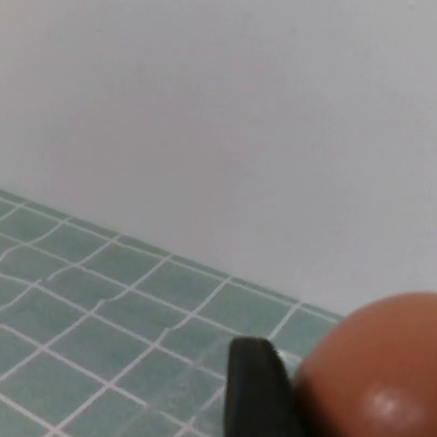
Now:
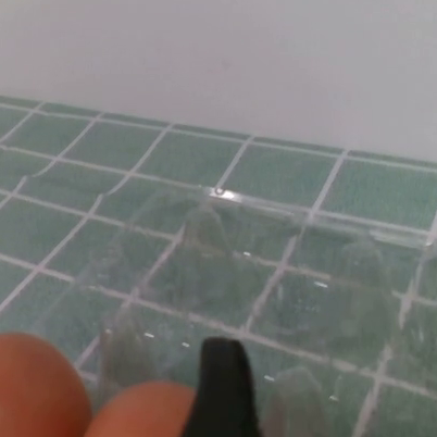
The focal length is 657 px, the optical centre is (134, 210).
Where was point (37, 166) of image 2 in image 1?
[112, 292]
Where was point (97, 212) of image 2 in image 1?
[161, 343]
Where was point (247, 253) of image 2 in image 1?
hidden
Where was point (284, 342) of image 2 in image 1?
out of view
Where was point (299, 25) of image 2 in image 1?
[354, 224]
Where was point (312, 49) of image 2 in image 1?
[362, 244]
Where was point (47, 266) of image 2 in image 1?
[116, 384]
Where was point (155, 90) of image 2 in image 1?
[222, 246]
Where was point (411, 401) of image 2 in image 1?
out of view
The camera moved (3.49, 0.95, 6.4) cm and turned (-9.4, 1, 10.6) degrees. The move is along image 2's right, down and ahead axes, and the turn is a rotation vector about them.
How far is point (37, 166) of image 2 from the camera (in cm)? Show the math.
Match in image 1: (112, 292)
Lens distortion: small
Without the rotation = (112, 292) rotated by (9.4, -1, -10.6) degrees = (106, 188)
Parallax in x = 106 − 37 = 69 px
Pixels from centre = 106 − 134 = -28 px
Depth = (focal length × move right − pixels from centre × move ahead) / parallax = (657 × 3.49 − (-28) × 6.4) / 69 = (2292.93 − (-179.2)) / 69 = 2472.13 / 69 = 35.8 cm
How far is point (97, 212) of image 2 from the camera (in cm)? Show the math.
Match in image 1: (161, 343)
Lens distortion: small
Without the rotation = (161, 343) rotated by (9.4, -1, -10.6) degrees = (163, 228)
Parallax in x = 163 − 97 = 66 px
Pixels from centre = 163 − 134 = 29 px
Depth = (focal length × move right − pixels from centre × move ahead) / parallax = (657 × 3.49 − 29 × 6.4) / 66 = (2292.93 − 185.6) / 66 = 2107.33 / 66 = 31.9 cm
